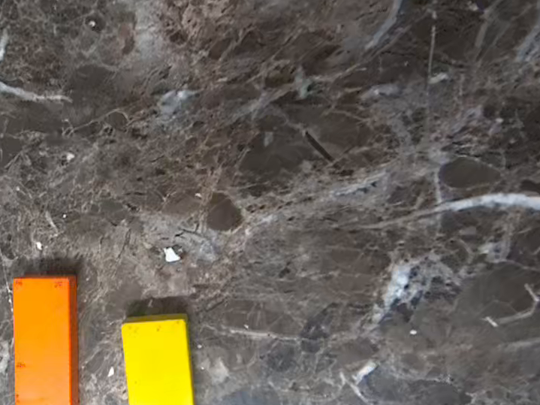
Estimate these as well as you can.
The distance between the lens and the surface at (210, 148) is 9.6 inches.
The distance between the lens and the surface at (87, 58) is 9.5 inches.
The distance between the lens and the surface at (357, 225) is 9.9 inches.
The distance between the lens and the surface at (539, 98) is 10.2 inches.
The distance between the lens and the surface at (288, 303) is 9.7 inches.
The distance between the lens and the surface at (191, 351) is 9.4 inches.
